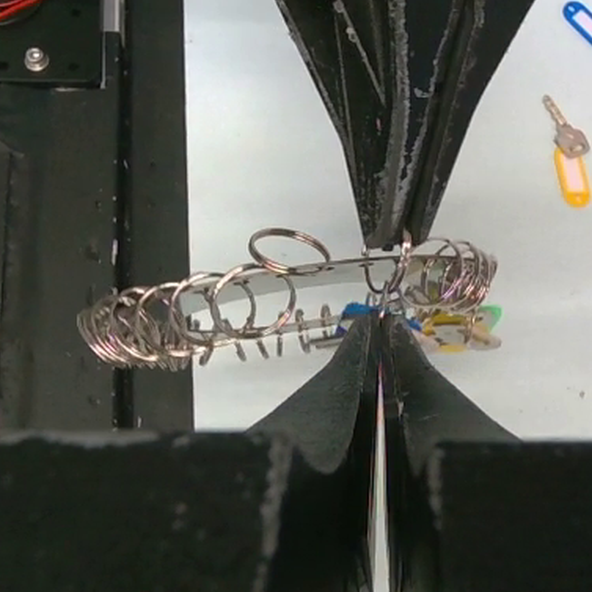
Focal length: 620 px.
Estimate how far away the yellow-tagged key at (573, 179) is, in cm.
47.4
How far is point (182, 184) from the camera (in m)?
0.391
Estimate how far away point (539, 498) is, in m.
0.032
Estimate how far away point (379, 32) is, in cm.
13.6
